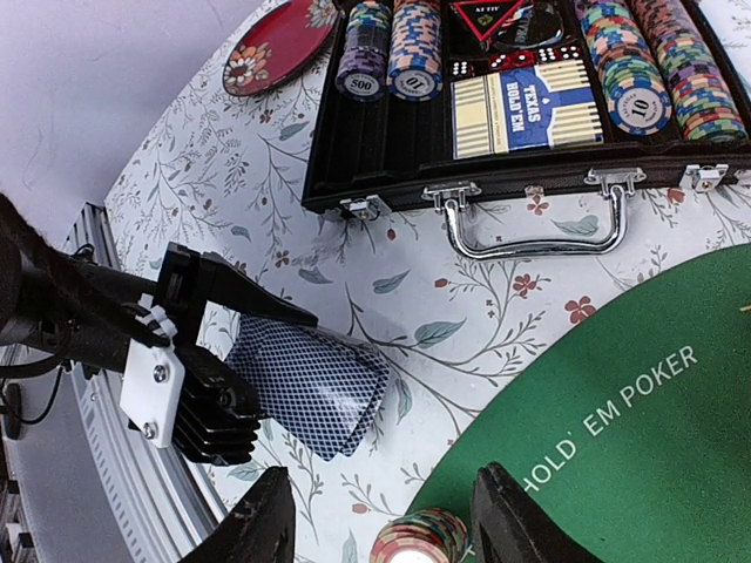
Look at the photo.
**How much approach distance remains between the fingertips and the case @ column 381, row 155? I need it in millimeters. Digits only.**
204

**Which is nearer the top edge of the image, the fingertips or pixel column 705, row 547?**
the fingertips

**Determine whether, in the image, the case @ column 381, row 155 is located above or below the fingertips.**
above

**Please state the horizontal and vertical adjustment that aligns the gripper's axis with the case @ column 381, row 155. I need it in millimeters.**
right by 2; up by 52

